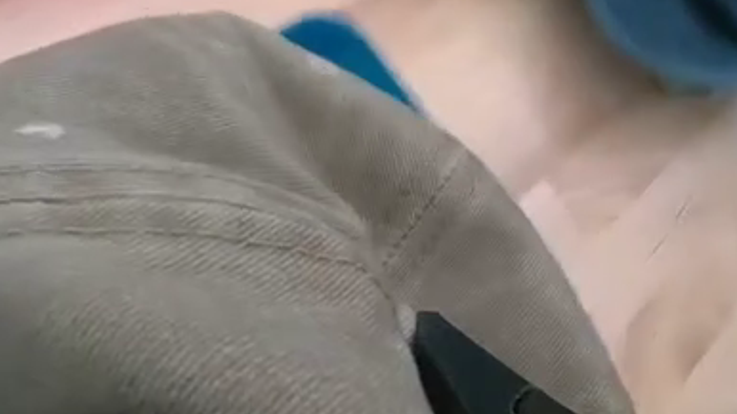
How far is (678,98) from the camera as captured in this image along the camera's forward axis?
0.438m

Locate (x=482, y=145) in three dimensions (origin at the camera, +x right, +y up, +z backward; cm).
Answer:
(6.2, 3.3, -34.6)

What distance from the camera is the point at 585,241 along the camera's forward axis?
0.356 m

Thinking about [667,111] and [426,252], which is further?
[667,111]

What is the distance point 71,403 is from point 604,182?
0.356m

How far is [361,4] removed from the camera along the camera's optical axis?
1.122 ft

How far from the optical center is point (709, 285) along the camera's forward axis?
39.0cm

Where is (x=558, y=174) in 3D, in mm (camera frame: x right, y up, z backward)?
(109, 18, -364)

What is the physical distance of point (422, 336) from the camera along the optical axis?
0.091 meters

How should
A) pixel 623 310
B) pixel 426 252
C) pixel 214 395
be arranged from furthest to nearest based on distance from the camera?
pixel 623 310
pixel 426 252
pixel 214 395

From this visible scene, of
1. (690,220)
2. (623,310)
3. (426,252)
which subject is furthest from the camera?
(690,220)

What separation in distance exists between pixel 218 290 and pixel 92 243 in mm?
18

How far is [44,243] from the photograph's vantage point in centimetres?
7.7

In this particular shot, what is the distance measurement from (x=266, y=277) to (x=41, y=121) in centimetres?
4.4

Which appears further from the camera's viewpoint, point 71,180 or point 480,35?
point 480,35

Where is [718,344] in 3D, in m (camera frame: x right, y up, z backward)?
(0.210, -0.083, -0.376)

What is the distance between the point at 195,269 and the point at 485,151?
0.935 ft

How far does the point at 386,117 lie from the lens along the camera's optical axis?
0.135 metres

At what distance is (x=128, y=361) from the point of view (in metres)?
0.070

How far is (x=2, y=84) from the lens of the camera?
0.095 metres

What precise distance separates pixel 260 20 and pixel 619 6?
8.37 inches

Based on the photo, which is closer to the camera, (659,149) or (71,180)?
(71,180)

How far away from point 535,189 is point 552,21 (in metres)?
0.123
